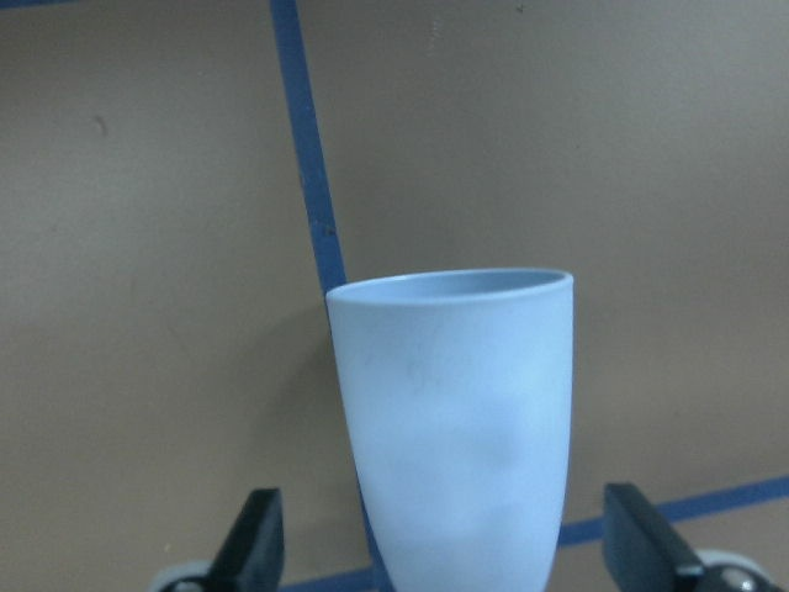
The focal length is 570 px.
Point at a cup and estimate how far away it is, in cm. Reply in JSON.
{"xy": [456, 358], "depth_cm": 15.2}
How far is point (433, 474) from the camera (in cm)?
15.6
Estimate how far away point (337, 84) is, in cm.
21.2
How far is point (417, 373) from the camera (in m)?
0.153
